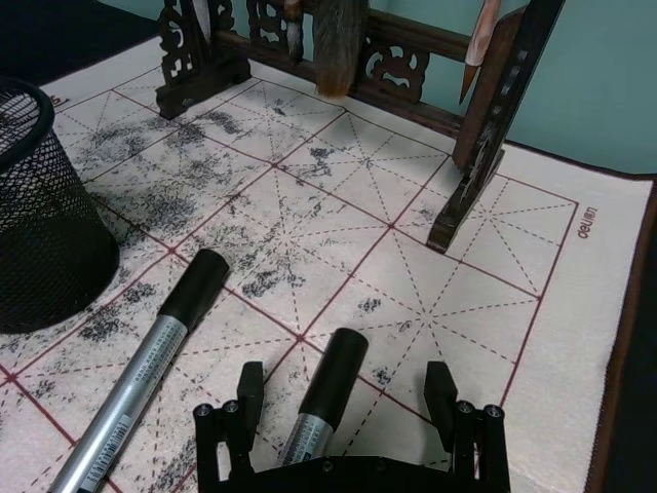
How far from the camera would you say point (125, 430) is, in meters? ~0.170m
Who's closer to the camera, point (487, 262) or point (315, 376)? point (315, 376)
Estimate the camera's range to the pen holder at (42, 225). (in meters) ~0.180m
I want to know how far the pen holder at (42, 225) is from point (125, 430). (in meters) ~0.098m
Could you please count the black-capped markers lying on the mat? There are two black-capped markers on the mat.
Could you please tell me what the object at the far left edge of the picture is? It is a black mesh cup, like a pen holder.
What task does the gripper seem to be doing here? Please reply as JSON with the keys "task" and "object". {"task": "reaching to pick up a marker", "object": "marker with a black cap and silver body"}
